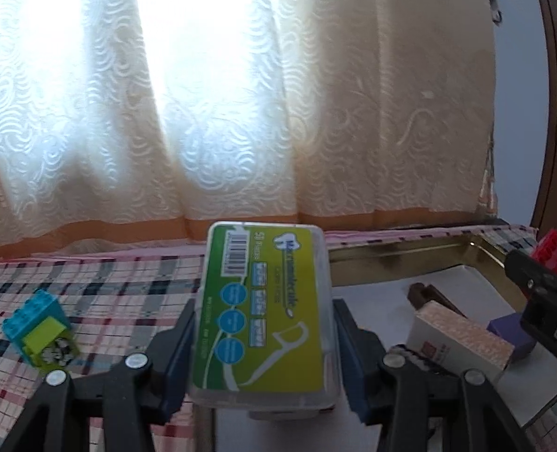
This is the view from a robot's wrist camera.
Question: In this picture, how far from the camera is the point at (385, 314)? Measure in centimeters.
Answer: 23.1

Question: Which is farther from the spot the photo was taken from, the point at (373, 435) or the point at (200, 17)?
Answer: point at (200, 17)

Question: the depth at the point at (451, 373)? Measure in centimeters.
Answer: 14.6

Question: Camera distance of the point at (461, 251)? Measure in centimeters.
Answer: 27.3

